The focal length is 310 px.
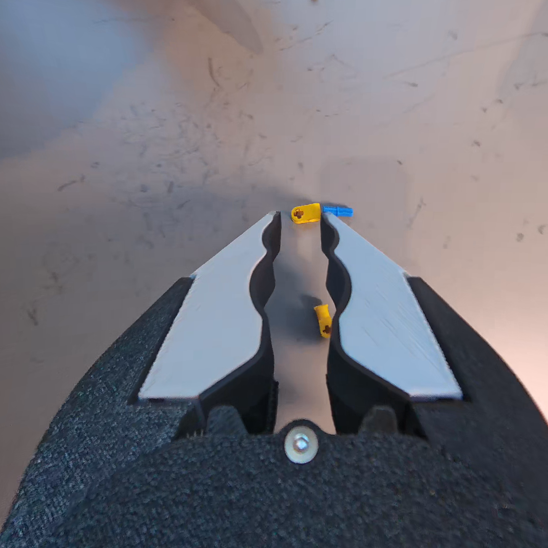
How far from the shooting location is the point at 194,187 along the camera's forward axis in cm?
16.6

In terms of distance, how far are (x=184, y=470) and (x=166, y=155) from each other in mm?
155

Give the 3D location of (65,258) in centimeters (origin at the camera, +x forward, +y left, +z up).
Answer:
(17.3, 10.7, 1.0)

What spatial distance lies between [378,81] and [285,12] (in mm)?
66

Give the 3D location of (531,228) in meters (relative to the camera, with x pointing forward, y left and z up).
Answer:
(0.145, -0.135, 0.024)

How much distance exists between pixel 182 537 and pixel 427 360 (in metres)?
0.055

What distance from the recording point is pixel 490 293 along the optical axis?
0.486 feet

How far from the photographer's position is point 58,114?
0.174 m

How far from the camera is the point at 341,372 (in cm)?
7.4

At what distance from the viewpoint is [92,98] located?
0.172 metres

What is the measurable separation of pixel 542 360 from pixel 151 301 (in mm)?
200

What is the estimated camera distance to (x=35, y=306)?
17.4cm

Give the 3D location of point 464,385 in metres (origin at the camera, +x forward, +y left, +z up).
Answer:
(0.063, -0.041, -0.023)

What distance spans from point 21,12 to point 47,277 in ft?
0.496

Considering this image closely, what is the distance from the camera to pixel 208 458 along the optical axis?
0.178 ft

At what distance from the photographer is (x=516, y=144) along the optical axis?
146mm

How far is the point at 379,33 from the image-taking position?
15.4 centimetres

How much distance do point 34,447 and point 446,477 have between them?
19.7 centimetres
